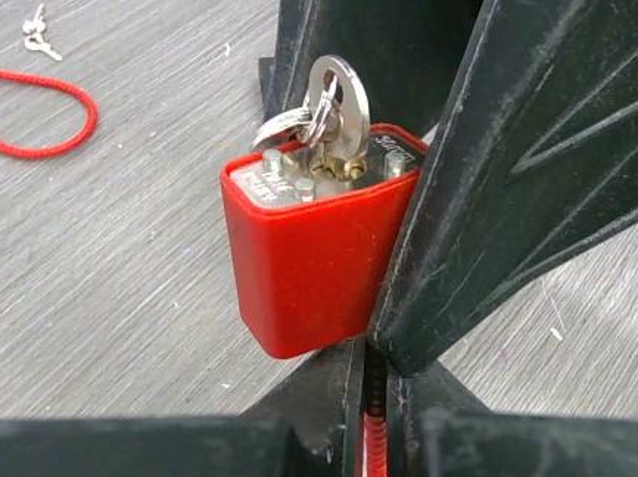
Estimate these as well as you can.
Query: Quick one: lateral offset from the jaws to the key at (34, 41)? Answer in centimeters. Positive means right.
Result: -24.1
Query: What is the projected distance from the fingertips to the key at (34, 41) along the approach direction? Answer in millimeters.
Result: 289
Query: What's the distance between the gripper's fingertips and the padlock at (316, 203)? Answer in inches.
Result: 2.8
